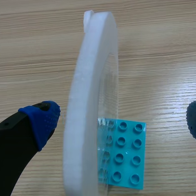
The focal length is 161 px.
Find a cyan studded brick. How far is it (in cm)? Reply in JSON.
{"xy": [128, 153], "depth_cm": 15.6}
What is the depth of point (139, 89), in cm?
21.6
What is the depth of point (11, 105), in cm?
22.1
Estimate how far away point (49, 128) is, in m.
0.099
